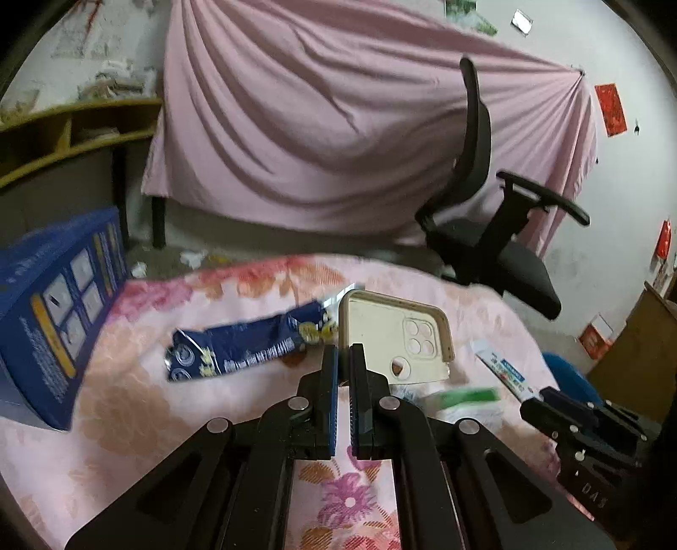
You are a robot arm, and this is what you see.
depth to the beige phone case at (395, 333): 14.8 centimeters
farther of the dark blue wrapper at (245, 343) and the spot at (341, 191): The spot at (341, 191)
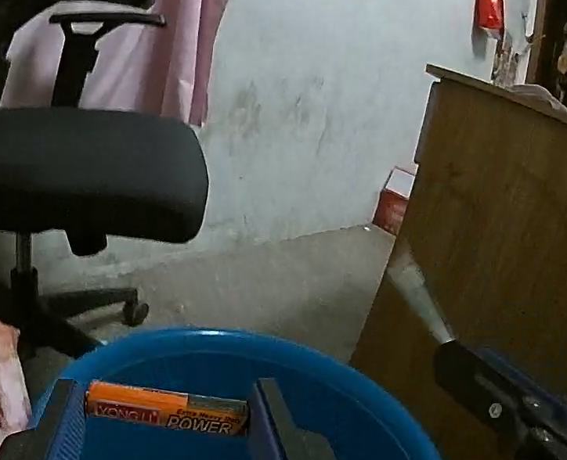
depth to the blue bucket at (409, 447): 31.8 centimeters
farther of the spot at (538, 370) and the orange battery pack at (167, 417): The spot at (538, 370)
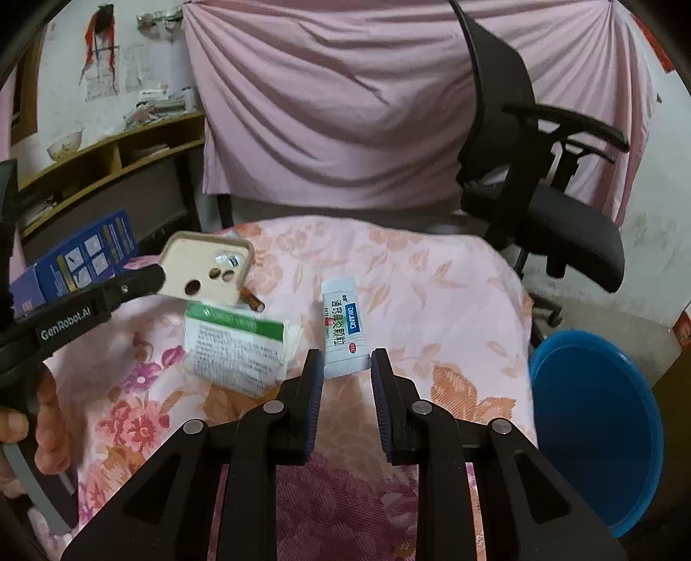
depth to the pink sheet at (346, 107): 77.5 centimeters
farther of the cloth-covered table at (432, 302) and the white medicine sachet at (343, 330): The cloth-covered table
